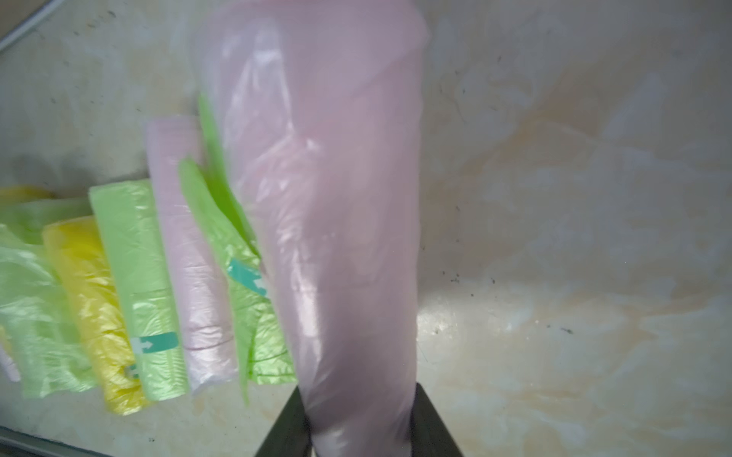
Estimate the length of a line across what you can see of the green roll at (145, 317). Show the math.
Actual size ~ 12.7 cm
Opposite edges: (119, 182), (162, 400)
Size in pixels = sqrt((162 - 119)**2 + (400 - 182)**2) = 222 px
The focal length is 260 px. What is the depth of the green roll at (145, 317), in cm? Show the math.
Distance from the camera = focal length * actual size / size in pixels = 260 * 12.7 / 222 = 14.9 cm
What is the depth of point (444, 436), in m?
0.07
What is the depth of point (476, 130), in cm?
12.0
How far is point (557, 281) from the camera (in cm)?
12.2
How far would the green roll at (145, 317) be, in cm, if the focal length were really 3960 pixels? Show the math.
Distance from the camera = focal length * actual size / size in pixels = 3960 * 12.7 / 222 = 226.5 cm
